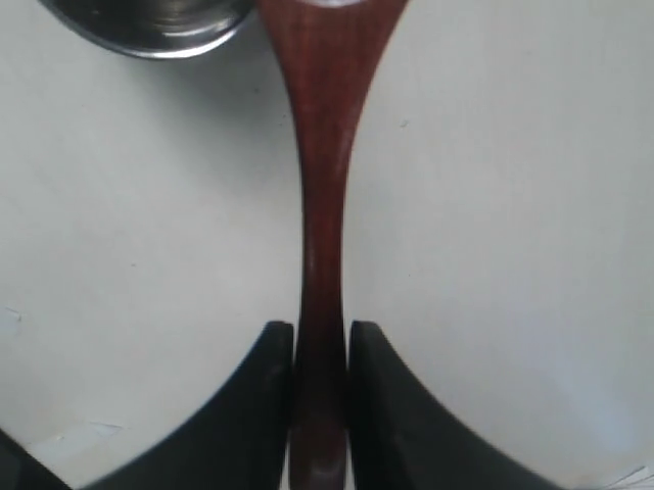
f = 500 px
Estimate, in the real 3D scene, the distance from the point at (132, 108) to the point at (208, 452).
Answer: It's about 18.0 centimetres.
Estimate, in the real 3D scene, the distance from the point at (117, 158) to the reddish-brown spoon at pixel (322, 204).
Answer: It's about 16.2 centimetres.
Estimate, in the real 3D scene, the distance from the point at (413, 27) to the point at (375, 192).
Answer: It's about 8.2 centimetres.
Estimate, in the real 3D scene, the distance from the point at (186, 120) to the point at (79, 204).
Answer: It's about 6.4 centimetres.
